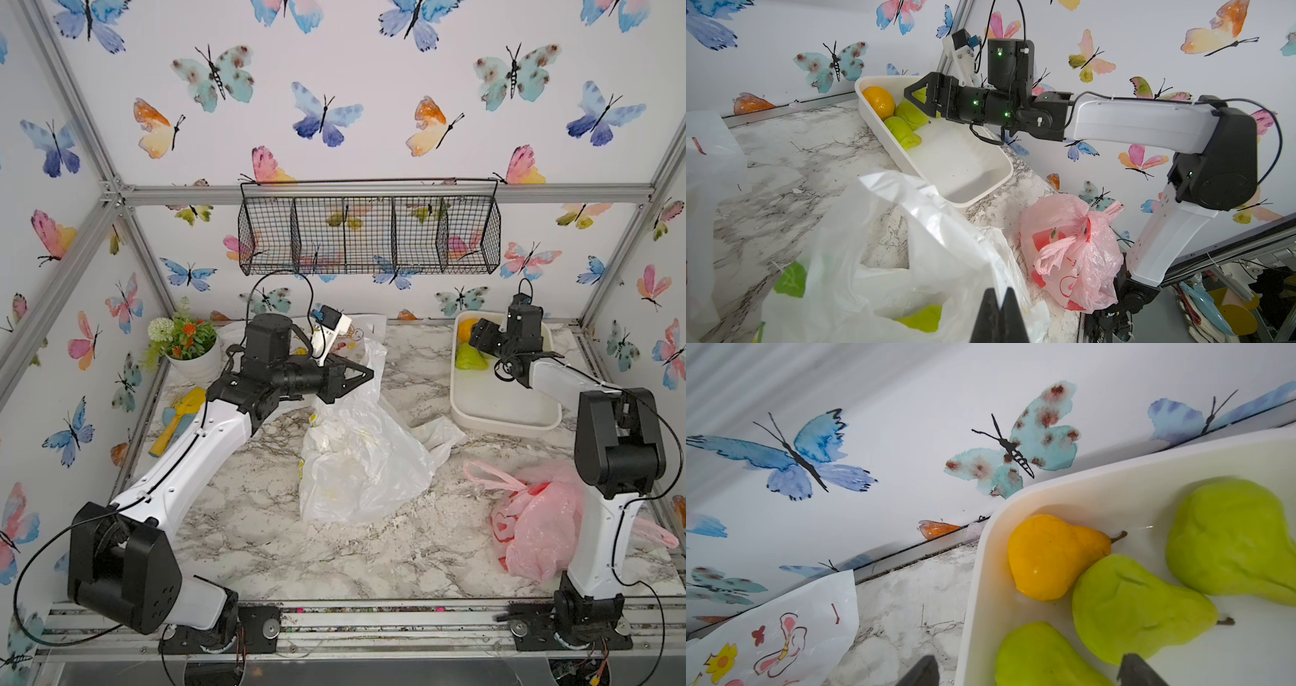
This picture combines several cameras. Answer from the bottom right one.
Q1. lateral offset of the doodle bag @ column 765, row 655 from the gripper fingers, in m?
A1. I'd say 0.300 metres to the left.

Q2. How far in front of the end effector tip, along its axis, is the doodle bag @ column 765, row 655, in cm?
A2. Estimated 12.8 centimetres.

